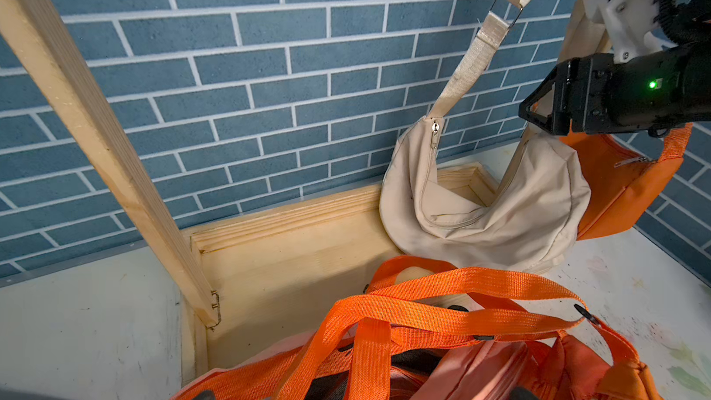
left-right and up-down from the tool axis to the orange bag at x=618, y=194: Right: 306 millimetres / down: 38 millimetres
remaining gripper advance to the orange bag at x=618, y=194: 264 millimetres
